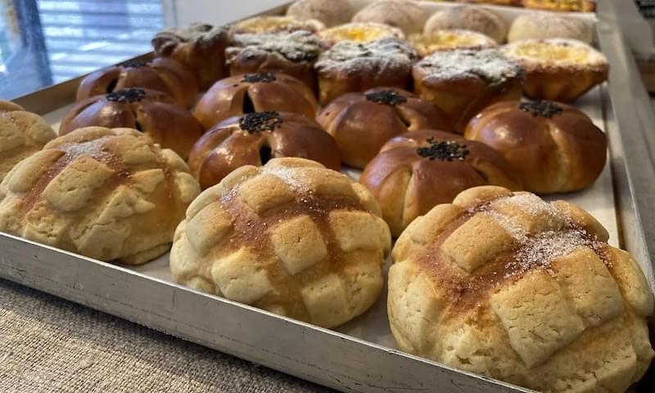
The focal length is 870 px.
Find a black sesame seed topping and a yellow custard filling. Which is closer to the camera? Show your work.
Black sesame seed topping: at (444, 151), depth ≈ 50.2 cm
Yellow custard filling: at (553, 53), depth ≈ 71.0 cm
Depths: 50.2 < 71.0
Closer: black sesame seed topping
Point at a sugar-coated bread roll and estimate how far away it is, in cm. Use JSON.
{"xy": [285, 241], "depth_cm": 40.6}
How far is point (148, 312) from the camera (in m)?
0.405
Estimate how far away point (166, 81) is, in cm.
63.9
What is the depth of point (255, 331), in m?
0.385
